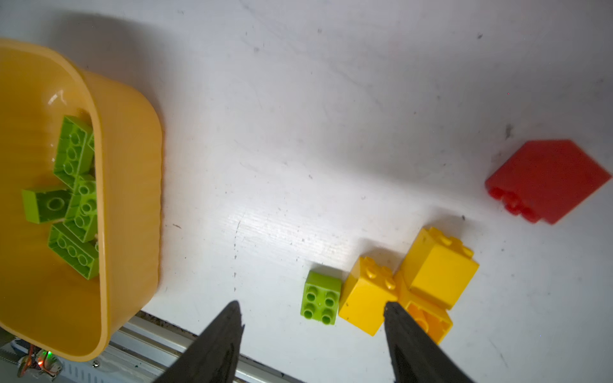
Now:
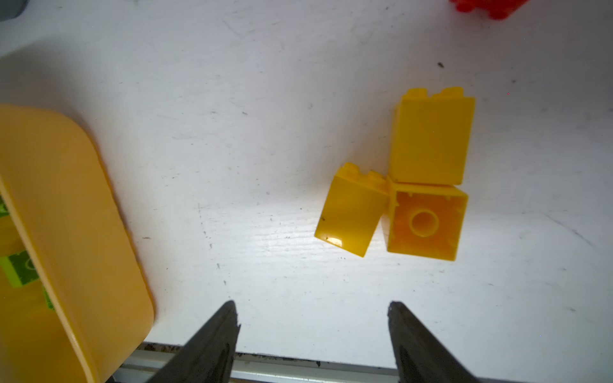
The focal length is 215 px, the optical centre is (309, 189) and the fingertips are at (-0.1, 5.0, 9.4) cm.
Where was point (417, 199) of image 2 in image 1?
[420, 312]
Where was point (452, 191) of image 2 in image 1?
[444, 316]
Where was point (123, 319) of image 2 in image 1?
[137, 290]
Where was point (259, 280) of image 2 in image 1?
[265, 299]
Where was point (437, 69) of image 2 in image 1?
[460, 218]
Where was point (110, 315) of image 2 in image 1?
[132, 285]
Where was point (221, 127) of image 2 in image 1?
[286, 176]
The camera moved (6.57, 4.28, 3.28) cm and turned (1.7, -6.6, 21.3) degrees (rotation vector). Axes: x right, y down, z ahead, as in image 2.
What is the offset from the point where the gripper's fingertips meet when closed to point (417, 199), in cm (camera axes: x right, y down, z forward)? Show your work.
Same point in image 1: (420, 312)
Lens distortion: small
With the camera's turn undone = (420, 312) rotated by (-1.7, 6.6, -21.3) degrees = (499, 272)
Shift in x = 499 − 417 = 82 px
Pixels from centre = 499 − 309 = 190 px
Depth = (focal length × move right − pixels from centre × move ahead) / shift = (215 × 6.57 − 190 × 3.28) / 82 = (1412.55 − 623.2) / 82 = 789.35 / 82 = 9.6 cm
Right of the camera = (x − centre x) × depth / focal length = (417 − 309) × 9.6 / 215 = 4.8 cm
Down from the camera = (y − centre y) × depth / focal length = (199 − 189) × 9.6 / 215 = 0.4 cm
From the fingertips = (right, down, depth) − fingertips = (4.8, 0.4, 9.6) − (-0.1, 5.0, 9.4) = (4.9, -4.6, 0.2) cm
If I closed now, would that point be between the fingertips? no
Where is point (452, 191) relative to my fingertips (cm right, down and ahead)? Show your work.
Same point in image 1: (444, 316)
Lens distortion: small, but non-square pixels can throw off triangulation
Estimated depth ≈ 10.2 cm
Right of the camera = (x − centre x) × depth / focal length = (452 − 309) × 10.2 / 215 = 6.8 cm
Down from the camera = (y − centre y) × depth / focal length = (191 − 189) × 10.2 / 215 = 0.1 cm
From the fingertips = (right, down, depth) − fingertips = (6.8, 0.1, 10.2) − (-0.1, 5.0, 9.4) = (6.9, -4.9, 0.8) cm
If I closed now, would that point be between the fingertips? no
